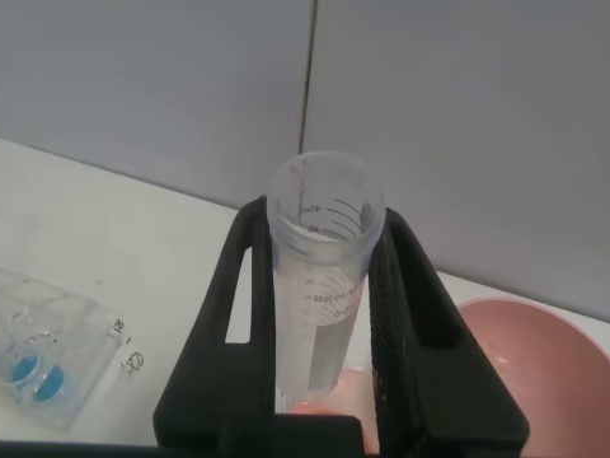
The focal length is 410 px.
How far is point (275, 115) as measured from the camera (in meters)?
0.352

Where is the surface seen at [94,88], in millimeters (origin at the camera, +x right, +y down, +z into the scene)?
(-205, -137, 392)

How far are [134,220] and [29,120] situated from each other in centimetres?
17.5

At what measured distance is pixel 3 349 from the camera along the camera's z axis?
0.300m

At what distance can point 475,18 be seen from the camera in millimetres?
251

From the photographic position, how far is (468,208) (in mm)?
364

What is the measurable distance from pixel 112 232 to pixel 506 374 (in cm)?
40.7

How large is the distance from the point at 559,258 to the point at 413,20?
0.251 meters

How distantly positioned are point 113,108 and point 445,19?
31.6 centimetres

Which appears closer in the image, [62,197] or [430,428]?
[430,428]

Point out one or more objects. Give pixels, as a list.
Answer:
- clear graduated test tube (318, 293)

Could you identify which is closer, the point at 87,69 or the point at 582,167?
the point at 582,167

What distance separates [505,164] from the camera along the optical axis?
12.65 inches

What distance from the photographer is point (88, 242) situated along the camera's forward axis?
16.68 inches

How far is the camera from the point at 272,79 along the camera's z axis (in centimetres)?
32.6

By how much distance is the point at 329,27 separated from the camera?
0.281 metres

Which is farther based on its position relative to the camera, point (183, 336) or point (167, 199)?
point (167, 199)

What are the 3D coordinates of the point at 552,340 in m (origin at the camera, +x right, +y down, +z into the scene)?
(0.199, 0.090, 0.340)
